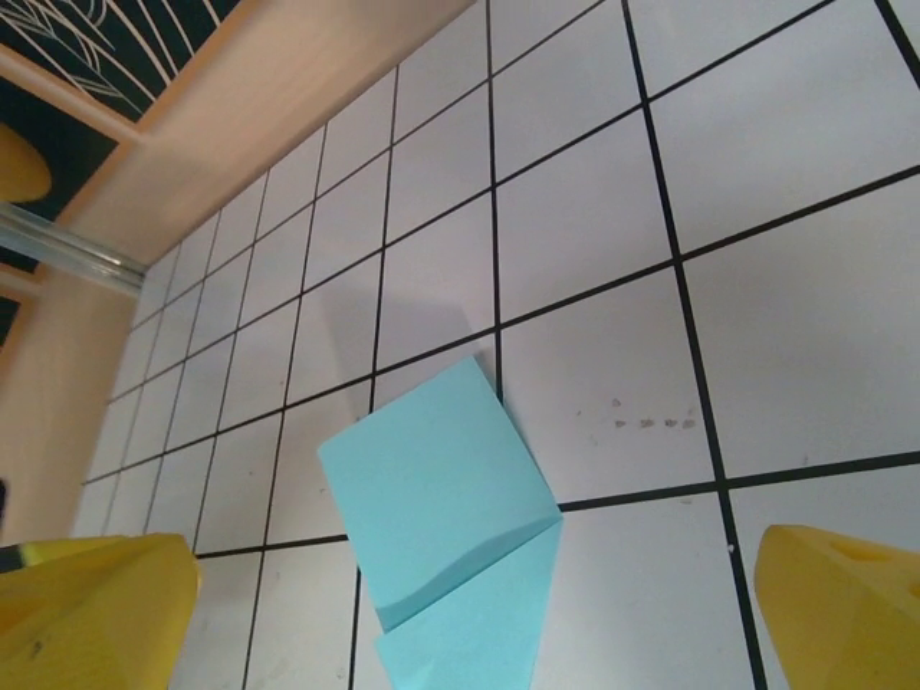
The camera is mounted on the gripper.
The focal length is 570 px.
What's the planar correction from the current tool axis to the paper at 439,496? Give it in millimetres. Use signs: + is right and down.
-12, 114
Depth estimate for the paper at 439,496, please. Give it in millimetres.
275
